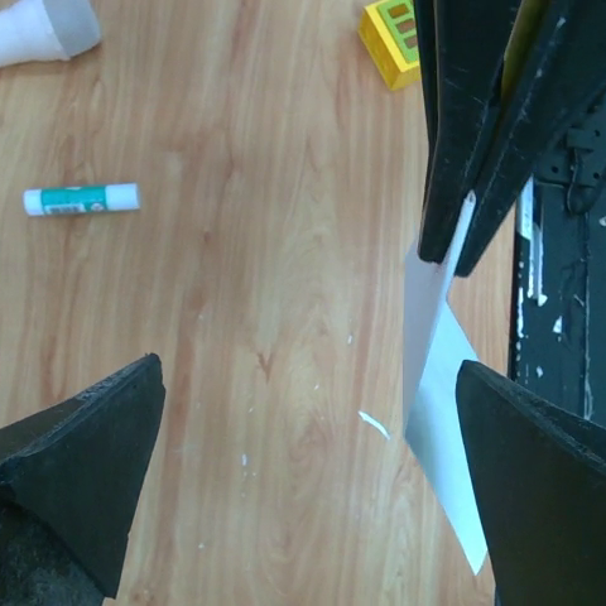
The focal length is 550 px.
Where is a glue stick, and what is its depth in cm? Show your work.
Position in the image: (81, 200)
Edge pixels: (23, 203), (138, 196)
Apparent span = sqrt((138 - 23)**2 + (203 - 196)**2) = 115 px
Actual span ~ 8.4 cm
Depth = focal length * actual span / apparent span = 550 * 8.4 / 115 = 40.2 cm
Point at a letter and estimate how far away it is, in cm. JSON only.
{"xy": [432, 366], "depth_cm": 15.2}
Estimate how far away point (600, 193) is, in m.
0.477
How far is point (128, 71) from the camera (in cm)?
44.3
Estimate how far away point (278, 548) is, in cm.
41.7
